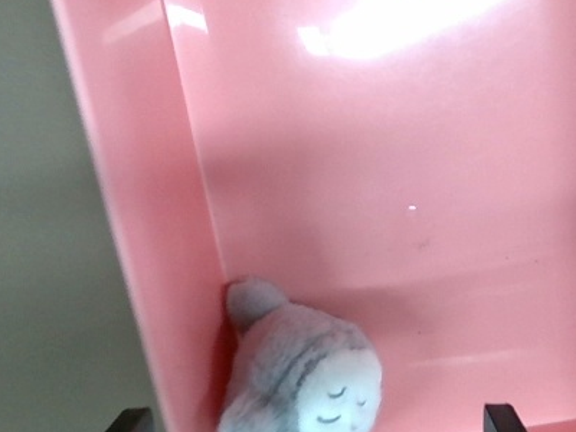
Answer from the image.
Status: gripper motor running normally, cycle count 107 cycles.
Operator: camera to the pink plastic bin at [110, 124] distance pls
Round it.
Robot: 22 centimetres
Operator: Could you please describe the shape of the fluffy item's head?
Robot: Rounded
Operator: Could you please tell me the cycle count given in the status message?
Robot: 107 cycles
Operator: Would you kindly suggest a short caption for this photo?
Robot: Resting in a corner of pink
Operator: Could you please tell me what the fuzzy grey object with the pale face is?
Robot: It appears to be a soft plush toy.
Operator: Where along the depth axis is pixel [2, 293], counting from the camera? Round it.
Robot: 33 centimetres
